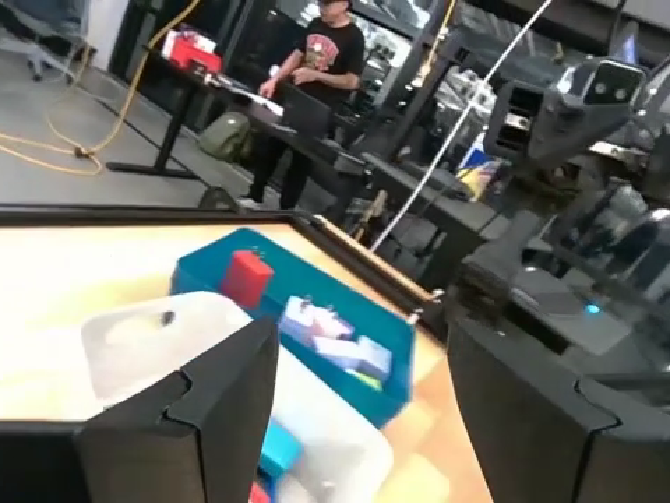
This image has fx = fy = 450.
Prompt: Give me the depth of the spot at pixel (x=97, y=21). No need to be exact.
Response: About 15 ft from the camera.

Prompt: distance camera the spot at pixel (x=191, y=99)
No need to be exact.
Response: It's roughly 9 ft from the lens.

Prompt: Estimate how far from the lens the spot at pixel (x=447, y=84) is. No need to be exact.
Response: It's 4 ft away.

Prompt: Let me know the depth of the spot at pixel (x=49, y=53). No need to be exact.
Response: About 12 ft.

